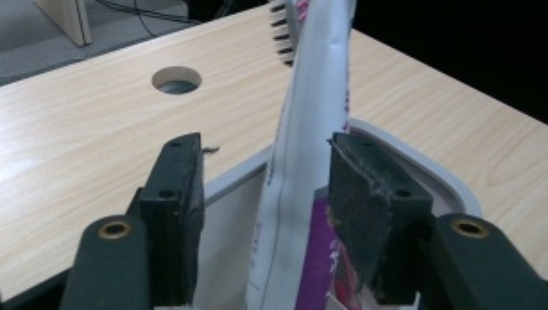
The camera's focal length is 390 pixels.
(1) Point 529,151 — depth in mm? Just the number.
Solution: 370
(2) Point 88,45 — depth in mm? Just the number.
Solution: 1542
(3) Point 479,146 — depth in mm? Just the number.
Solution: 366
